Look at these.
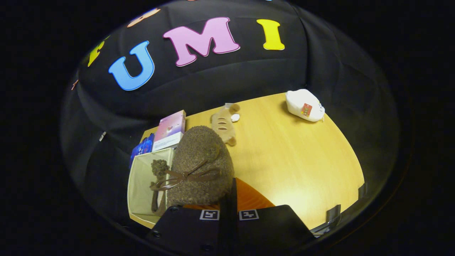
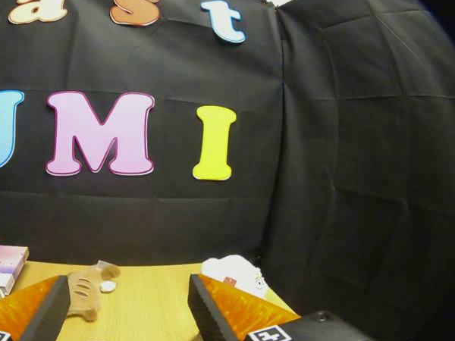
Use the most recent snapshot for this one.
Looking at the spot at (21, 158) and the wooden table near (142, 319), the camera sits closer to the wooden table near (142, 319).
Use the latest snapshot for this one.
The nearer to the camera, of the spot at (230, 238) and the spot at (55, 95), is the spot at (55, 95).
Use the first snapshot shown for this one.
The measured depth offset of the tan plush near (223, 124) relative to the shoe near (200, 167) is 34.8 centimeters.
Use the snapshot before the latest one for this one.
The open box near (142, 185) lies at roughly 29.3 centimeters from the camera.
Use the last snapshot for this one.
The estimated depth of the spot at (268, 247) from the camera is 107.1 centimeters.
